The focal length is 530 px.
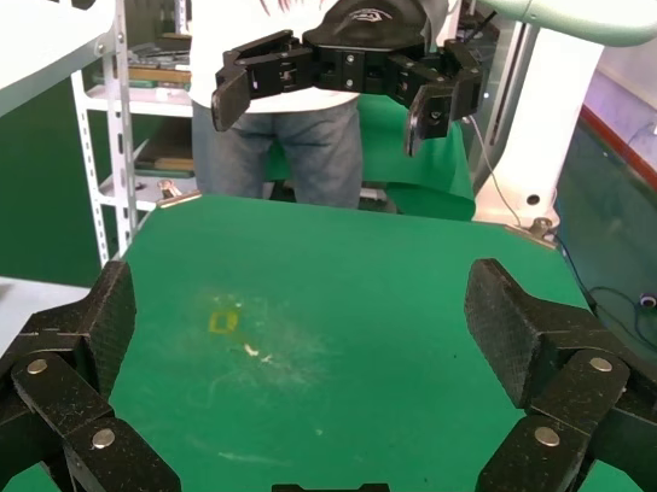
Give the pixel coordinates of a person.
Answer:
(232,9)

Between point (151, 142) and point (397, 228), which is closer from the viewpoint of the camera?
point (397, 228)

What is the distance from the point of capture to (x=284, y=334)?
0.56 m

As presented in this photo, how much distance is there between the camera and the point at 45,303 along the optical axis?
26.86 inches

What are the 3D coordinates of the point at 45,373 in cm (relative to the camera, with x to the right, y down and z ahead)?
(-5.7, 2.6, 9.9)

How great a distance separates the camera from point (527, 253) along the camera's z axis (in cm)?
74.7

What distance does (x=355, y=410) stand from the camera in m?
0.49

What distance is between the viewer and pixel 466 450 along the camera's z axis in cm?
47.6

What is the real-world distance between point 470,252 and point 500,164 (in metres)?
1.14

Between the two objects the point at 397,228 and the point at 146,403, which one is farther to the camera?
the point at 397,228

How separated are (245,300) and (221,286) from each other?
0.04 meters

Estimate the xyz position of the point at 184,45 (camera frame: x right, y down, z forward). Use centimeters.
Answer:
(-44.2, -61.6, 155.8)

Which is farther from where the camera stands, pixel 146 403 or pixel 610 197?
pixel 610 197

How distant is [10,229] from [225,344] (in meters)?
1.70

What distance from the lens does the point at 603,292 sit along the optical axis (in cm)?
210.2

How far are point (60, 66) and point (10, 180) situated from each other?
2.02 metres

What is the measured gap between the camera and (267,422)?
1.524ft

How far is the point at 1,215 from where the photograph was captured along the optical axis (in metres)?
1.90
